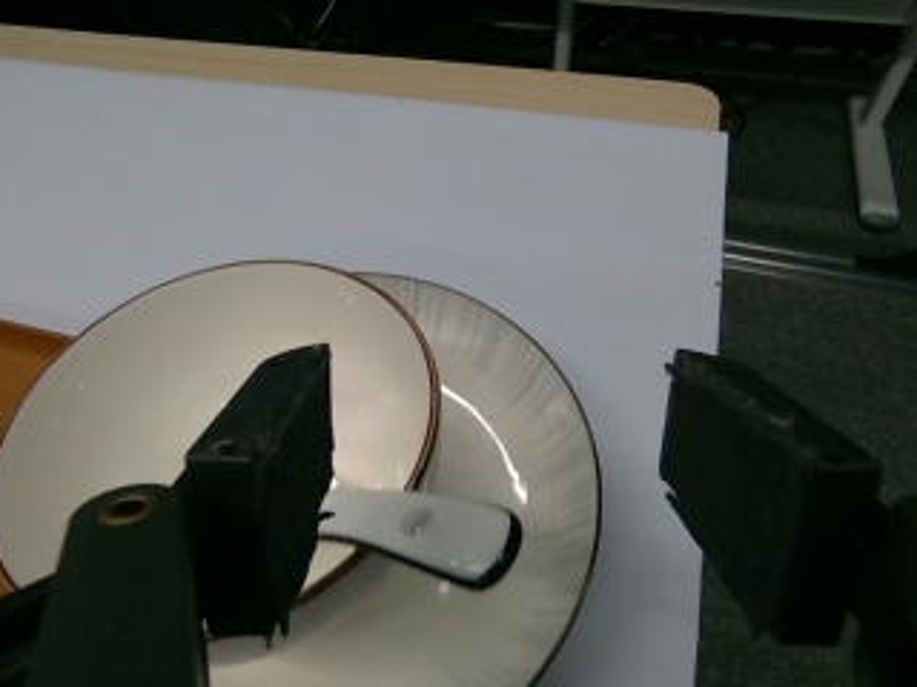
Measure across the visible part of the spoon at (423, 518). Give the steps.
Real span ≈ 1.4 cm
Edges: (409, 562), (431, 494)
Apparent span = √((431 - 409)² + (562 - 494)²) = 71 px
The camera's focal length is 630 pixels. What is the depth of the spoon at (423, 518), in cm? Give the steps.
Depth = focal length · real span / apparent span = 630 · 1.4 / 71 = 12.4 cm
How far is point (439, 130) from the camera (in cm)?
37.7
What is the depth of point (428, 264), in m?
0.301
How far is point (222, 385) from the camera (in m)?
0.200
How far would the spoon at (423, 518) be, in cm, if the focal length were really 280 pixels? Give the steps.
Depth = focal length · real span / apparent span = 280 · 1.4 / 71 = 5.5 cm
